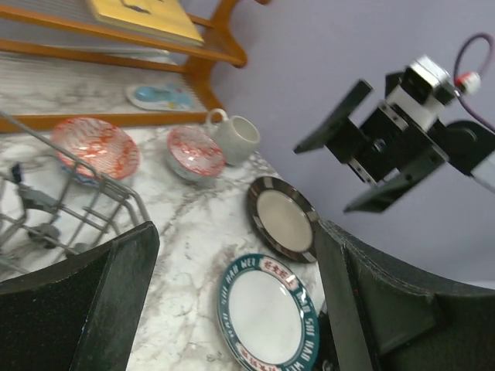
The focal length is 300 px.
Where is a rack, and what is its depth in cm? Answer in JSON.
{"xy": [67, 15], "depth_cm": 41.4}
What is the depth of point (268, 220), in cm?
64.7
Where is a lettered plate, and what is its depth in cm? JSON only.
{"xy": [265, 308], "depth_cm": 49.6}
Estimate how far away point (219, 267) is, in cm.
50.6
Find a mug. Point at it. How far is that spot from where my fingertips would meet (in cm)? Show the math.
Where the fingertips would meet: pixel (235, 227), depth ≈ 14.9 cm
Mug: pixel (236, 135), depth ≈ 63.2 cm
Ahead = object depth - fingertip depth = 63.2 - 14.9 = 48.3 cm
Right of the fingertips ≈ -2.2 cm
Down from the fingertips ≈ -13.1 cm
Distance = sqrt(ahead^2 + right^2 + down^2) = sqrt(48.3^2 + (-2.2)^2 + (-13.1)^2) = 50.1 cm
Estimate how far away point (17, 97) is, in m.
0.468
